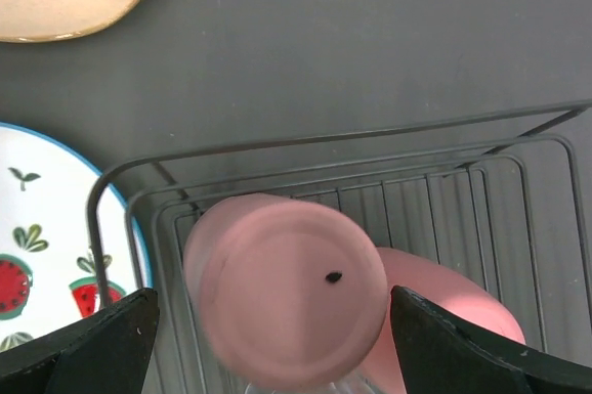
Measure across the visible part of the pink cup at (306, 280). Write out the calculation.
True span: about 5.9 cm
Edge pixels: (199, 315), (379, 258)
Span in pixels = sqrt((379 - 199)^2 + (315 - 258)^2) = 189 px
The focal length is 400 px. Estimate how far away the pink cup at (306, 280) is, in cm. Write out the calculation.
Distance from the camera = focal length * true span / span in pixels = 400 * 5.9 / 189 = 12.5 cm
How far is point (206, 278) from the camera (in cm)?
11.9
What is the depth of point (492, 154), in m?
0.29
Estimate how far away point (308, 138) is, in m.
0.27
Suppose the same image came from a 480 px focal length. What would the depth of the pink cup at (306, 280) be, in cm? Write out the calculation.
Distance from the camera = focal length * true span / span in pixels = 480 * 5.9 / 189 = 15.0 cm
